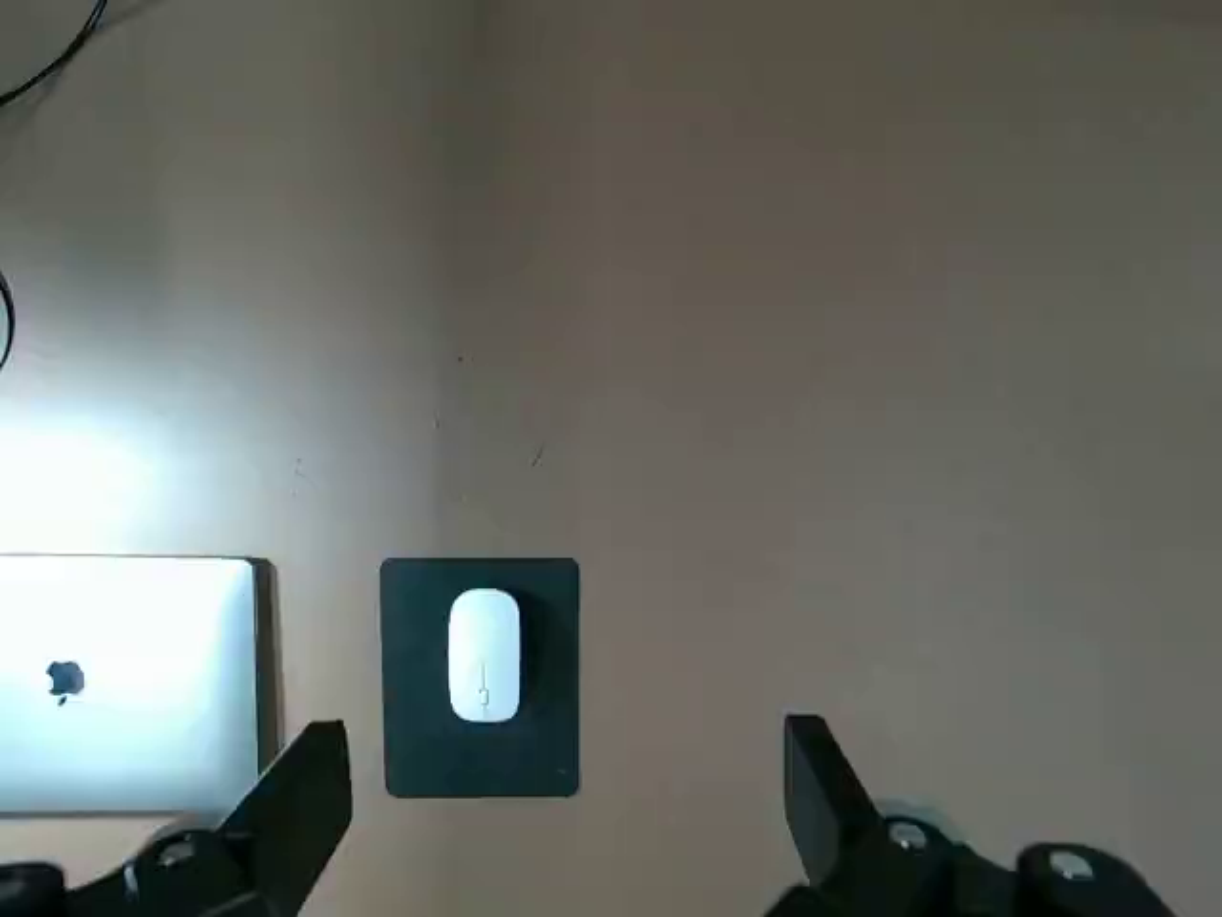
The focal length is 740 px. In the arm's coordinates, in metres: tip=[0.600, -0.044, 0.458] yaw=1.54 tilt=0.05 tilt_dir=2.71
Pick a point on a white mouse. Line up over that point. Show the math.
White mouse: at (485, 619)
Where the gripper would land: (595, 489)
Gap right in the picture: about -0.086 m
Gap up in the picture: about -0.100 m
Picture right, in the arm's axes = (cos(yaw), sin(yaw)) = (cos(1.54), sin(1.54)) = (0.031, 1.000)
Picture up, in the arm's axes = (-sin(yaw), cos(yaw)) = (-1.000, 0.031)
Move = gap right * picture right + gap up * picture up = -0.086 * (0.031, 1.000) + (-0.100) * (-1.000, 0.031) = (0.097, -0.089) m
Target = tip + move = (0.600, -0.044) + (0.097, -0.089) = (0.697, -0.133) m
Distance to move = sqrt(0.097^2 + (-0.089)^2) = 0.132 m
Lined up to begin with (within 0.02 m)? 0.132 >= 0.02, so no
